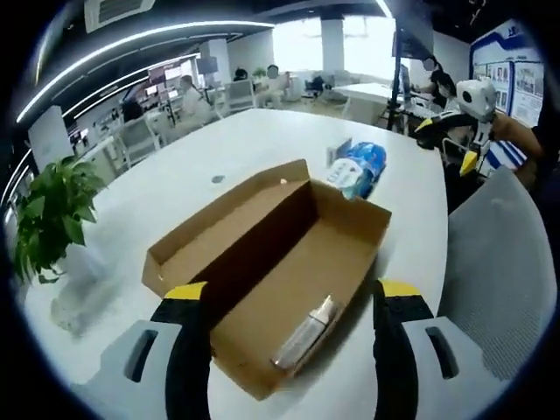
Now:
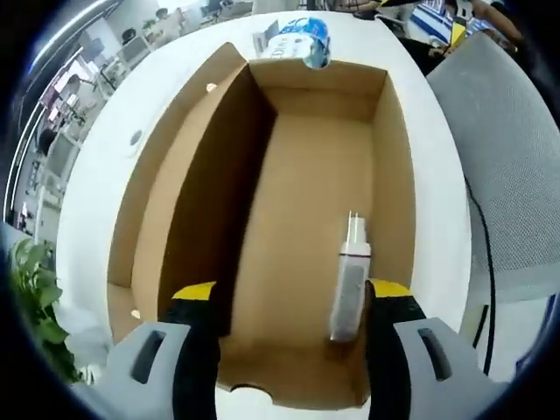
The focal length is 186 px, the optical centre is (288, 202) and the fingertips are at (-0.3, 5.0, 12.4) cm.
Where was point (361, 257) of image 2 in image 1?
[321, 323]
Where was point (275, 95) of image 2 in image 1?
[321, 205]
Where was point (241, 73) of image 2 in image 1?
[302, 185]
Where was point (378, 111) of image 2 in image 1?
[380, 238]
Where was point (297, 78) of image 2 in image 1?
[337, 201]
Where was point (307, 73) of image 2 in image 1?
[343, 201]
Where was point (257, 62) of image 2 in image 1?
[316, 181]
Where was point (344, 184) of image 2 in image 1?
[336, 278]
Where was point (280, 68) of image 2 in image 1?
[328, 191]
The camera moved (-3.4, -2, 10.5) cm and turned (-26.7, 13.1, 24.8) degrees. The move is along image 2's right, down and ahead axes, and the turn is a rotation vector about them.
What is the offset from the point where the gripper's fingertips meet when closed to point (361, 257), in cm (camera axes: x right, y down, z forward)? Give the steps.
Match in image 1: (321, 323)
Lens distortion: too large to triangulate
Depth ≈ 14.3 cm
Right of the camera ≈ 6.2 cm
Down from the camera ≈ 4.6 cm
Offset = (right, down, depth) − fingertips = (6.2, 4.6, 14.3) − (-0.3, 5.0, 12.4) = (6.5, -0.4, 1.9) cm
Between the fingers? no
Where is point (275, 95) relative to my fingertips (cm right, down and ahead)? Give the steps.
Match in image 1: (321, 205)
Lens distortion: too large to triangulate
Depth ≈ 20.1 cm
Right of the camera ≈ -1.6 cm
Down from the camera ≈ -13.1 cm
Offset = (right, down, depth) − fingertips = (-1.6, -13.1, 20.1) − (-0.3, 5.0, 12.4) = (-1.3, -18.1, 7.7) cm
Between the fingers? no
